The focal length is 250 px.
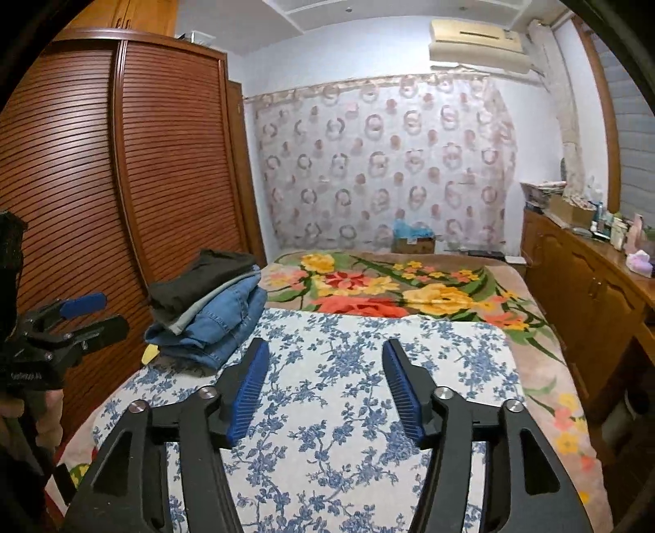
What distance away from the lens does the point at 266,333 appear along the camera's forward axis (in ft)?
1.620

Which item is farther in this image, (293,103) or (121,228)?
(293,103)

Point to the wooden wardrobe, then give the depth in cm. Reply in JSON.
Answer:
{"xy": [123, 184], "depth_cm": 67.7}

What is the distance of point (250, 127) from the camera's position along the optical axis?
1.980 m

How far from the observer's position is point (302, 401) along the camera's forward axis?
13.41 inches

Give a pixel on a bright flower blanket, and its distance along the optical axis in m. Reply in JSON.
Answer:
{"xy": [409, 287], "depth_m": 1.137}

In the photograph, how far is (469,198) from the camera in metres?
1.695

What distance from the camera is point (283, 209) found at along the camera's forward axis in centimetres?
229.4

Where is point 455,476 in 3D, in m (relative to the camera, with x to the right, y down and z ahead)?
(0.033, 0.050, 0.045)

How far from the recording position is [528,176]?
1.426m

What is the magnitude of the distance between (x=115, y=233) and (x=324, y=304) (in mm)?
898

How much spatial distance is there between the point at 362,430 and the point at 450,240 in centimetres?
195.4

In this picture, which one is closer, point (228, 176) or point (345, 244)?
point (228, 176)

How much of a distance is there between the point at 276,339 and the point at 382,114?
190.7 centimetres

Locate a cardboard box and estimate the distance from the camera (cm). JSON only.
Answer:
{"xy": [414, 242], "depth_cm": 179.2}

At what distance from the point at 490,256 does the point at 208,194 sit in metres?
1.973

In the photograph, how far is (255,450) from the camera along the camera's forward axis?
266 mm

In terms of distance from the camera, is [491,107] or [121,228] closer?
[121,228]

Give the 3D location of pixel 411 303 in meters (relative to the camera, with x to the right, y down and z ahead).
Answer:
(0.357, 0.090, 1.016)

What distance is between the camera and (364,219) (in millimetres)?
2090
